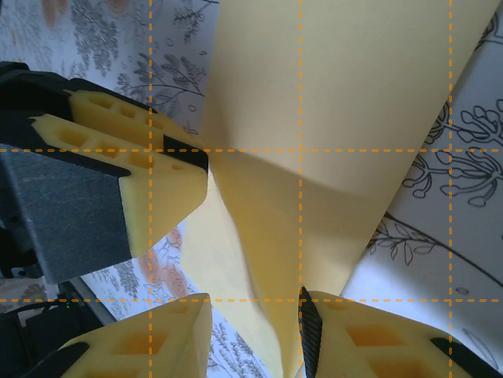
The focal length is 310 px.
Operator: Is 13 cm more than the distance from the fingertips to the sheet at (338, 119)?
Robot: yes
